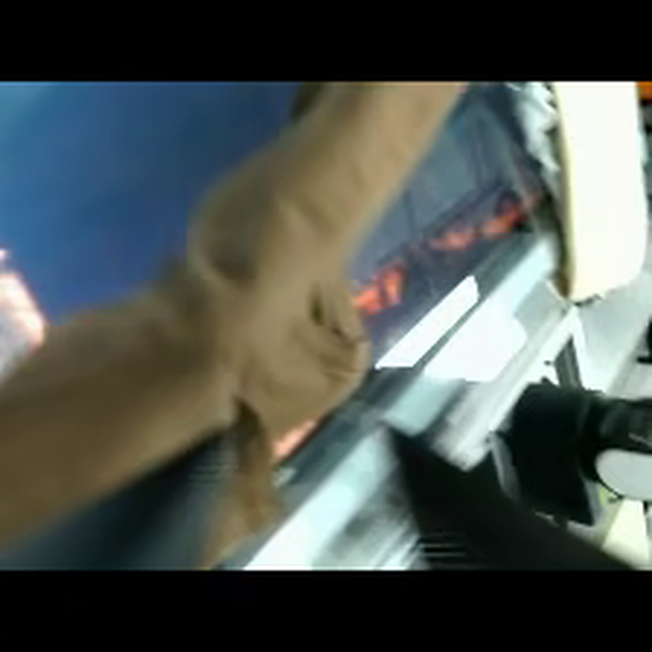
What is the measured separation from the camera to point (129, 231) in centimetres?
39.4

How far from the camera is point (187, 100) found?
0.42m

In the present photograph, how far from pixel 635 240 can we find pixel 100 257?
709 mm

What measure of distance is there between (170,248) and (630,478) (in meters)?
0.48

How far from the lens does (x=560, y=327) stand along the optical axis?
80.5cm

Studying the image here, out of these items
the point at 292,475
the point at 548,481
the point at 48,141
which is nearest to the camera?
the point at 48,141

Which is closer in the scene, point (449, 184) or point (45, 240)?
point (45, 240)

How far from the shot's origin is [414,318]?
2.022 feet

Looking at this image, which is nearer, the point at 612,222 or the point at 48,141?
the point at 48,141

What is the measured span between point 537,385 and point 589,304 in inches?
8.83

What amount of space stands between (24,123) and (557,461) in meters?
0.55

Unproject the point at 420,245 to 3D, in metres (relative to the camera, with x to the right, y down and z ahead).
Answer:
(0.103, -0.081, 0.619)

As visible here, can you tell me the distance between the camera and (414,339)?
617 mm

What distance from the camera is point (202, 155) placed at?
0.43 metres

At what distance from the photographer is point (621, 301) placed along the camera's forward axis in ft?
3.19

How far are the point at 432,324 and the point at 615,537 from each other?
488 mm

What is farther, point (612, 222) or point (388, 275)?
point (612, 222)

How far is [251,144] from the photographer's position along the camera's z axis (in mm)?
456

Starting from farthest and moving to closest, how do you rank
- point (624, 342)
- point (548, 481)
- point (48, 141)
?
1. point (624, 342)
2. point (548, 481)
3. point (48, 141)

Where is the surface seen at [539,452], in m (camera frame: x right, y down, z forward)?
(0.231, 0.113, 0.684)

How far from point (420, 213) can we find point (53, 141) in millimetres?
347

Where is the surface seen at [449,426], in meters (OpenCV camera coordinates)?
(0.137, 0.084, 0.658)

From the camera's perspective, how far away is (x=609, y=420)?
65.4cm
